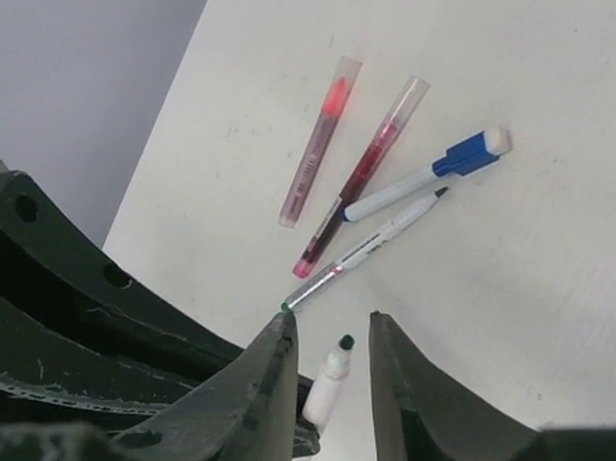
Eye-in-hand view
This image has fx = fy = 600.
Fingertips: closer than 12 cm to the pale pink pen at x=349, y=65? no
